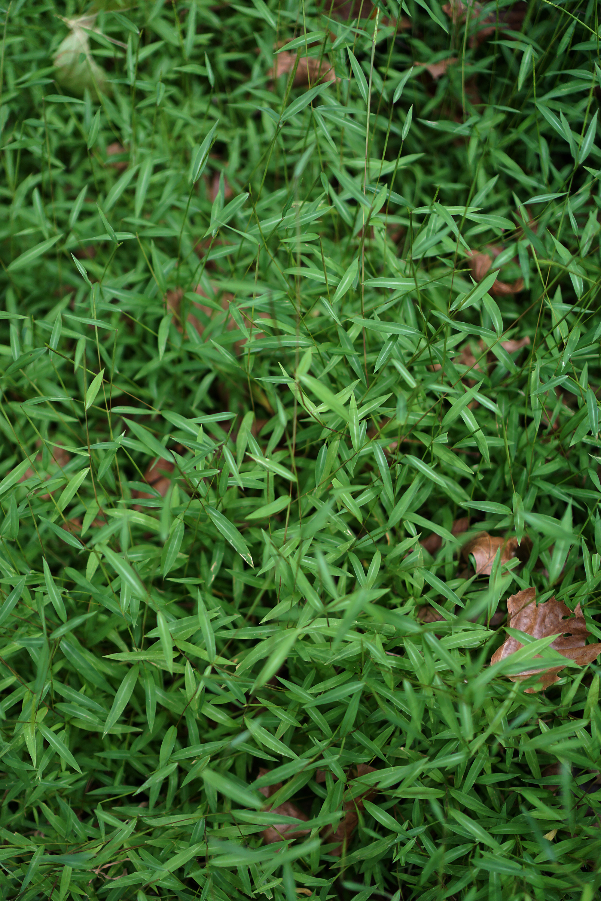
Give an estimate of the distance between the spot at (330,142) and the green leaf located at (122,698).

50.3 cm

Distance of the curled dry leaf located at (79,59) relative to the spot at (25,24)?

8.2 cm

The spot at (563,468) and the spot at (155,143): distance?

49.2 cm

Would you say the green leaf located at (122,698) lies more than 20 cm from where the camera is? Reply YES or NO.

YES

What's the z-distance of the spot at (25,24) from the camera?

77.6 cm

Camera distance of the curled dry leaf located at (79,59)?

75.0 cm

